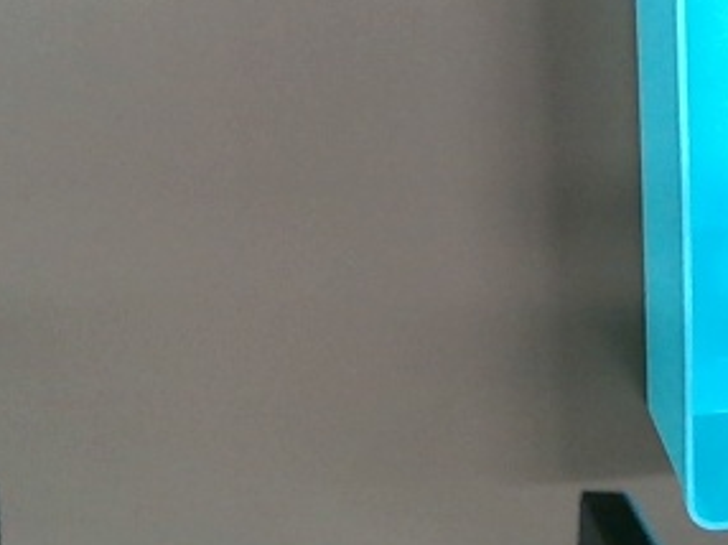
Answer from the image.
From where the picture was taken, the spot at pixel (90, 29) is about 0.53 m away.
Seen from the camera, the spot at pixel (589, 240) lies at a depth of 0.56 m.
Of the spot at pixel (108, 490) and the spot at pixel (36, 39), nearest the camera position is the spot at pixel (36, 39).
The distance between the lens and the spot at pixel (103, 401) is 0.59 m.
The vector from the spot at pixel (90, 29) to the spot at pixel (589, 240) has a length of 0.30 m.
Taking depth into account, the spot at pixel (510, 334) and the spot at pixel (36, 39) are 0.32 m apart.
